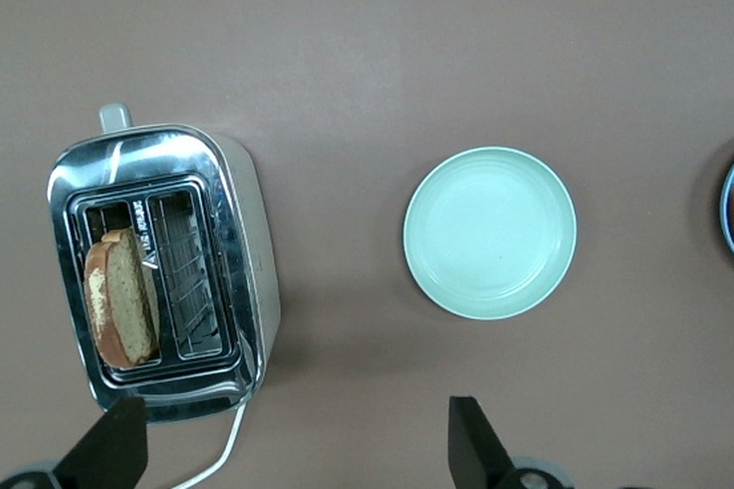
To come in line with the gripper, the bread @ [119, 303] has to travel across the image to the right.
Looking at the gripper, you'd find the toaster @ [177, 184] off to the left in this shot.
